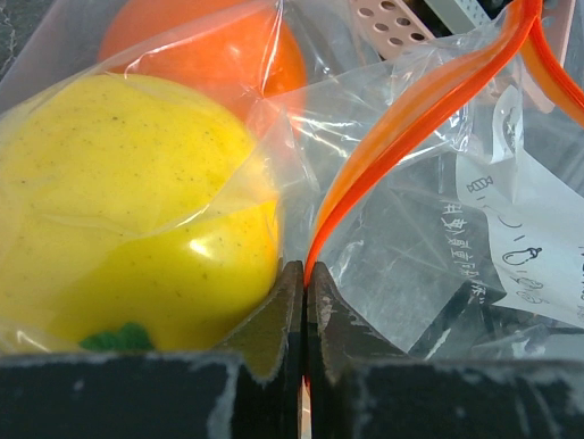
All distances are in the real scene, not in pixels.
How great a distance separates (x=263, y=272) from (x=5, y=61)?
122 millimetres

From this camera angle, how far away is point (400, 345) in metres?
0.327

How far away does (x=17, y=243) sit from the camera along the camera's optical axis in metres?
0.103

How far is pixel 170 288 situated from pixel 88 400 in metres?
0.074

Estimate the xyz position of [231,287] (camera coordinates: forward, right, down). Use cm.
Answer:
(11.1, -1.5, 1.7)

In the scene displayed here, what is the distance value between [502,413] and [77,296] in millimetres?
97

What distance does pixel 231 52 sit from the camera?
18.0 cm

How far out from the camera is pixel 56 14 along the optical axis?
0.167 metres

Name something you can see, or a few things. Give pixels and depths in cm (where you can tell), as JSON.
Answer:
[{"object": "orange-red zip strip", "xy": [425, 106], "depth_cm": 11.8}, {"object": "white printed label", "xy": [556, 249]}]

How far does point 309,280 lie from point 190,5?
12.3cm

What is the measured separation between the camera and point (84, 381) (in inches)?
1.32

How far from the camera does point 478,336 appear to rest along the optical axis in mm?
404

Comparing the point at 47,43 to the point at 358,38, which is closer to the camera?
the point at 47,43

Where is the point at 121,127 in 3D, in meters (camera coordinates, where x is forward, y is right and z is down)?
(0.111, -0.042, -0.023)

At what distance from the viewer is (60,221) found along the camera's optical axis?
0.103 m

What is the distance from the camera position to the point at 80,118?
0.112 metres

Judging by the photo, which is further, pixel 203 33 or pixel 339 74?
pixel 339 74

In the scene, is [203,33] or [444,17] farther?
[444,17]
